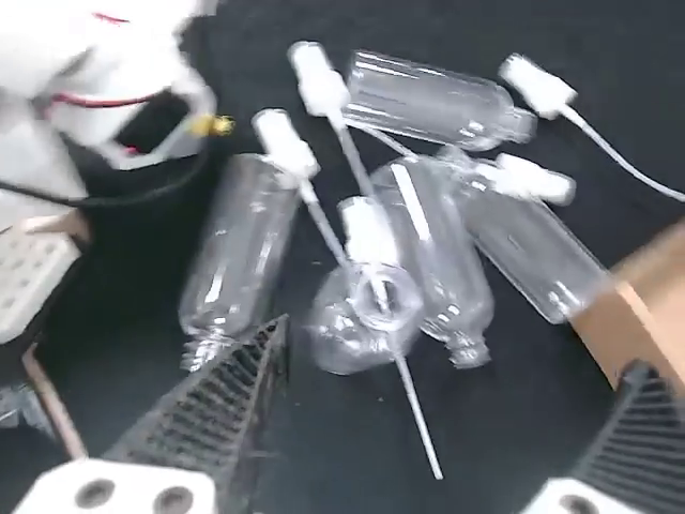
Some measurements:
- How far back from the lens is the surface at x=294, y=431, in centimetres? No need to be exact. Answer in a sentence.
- Relative to the camera, the surface at x=294, y=431 sits at a depth of 25 centimetres.
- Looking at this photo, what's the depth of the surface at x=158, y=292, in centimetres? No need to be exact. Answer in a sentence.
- The surface at x=158, y=292 appears at a camera distance of 26 centimetres.
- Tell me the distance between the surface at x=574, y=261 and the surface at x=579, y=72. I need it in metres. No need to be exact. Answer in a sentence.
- The surface at x=579, y=72 lies at a distance from the surface at x=574, y=261 of about 0.14 metres.
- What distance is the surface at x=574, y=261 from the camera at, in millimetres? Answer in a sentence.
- The distance from the camera to the surface at x=574, y=261 is 260 millimetres.
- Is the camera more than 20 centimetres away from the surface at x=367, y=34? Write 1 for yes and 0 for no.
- 1
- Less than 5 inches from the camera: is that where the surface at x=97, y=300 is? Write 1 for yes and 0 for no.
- 0
